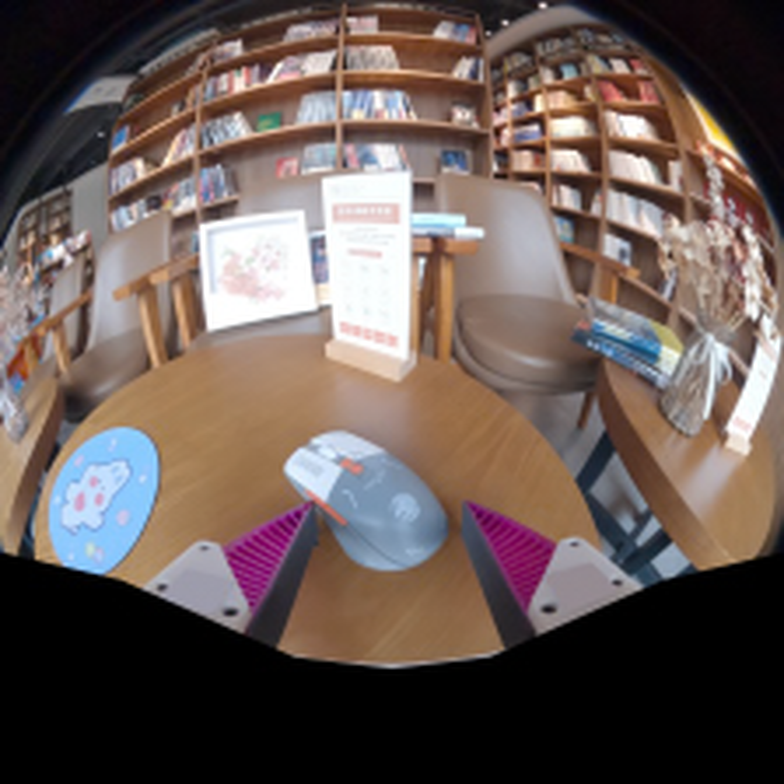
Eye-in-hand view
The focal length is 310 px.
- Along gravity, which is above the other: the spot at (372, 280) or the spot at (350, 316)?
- The spot at (372, 280).
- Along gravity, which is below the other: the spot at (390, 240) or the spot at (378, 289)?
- The spot at (378, 289).
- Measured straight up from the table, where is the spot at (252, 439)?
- Around 0.0 cm.
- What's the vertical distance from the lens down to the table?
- Around 19.1 cm.
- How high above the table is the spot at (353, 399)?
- Around 0.0 cm.
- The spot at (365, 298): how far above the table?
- Around 8.0 cm.
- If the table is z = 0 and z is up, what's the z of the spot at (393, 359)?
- Around 1.9 cm.
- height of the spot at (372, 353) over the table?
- Around 1.8 cm.
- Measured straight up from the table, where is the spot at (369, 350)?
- Around 1.9 cm.
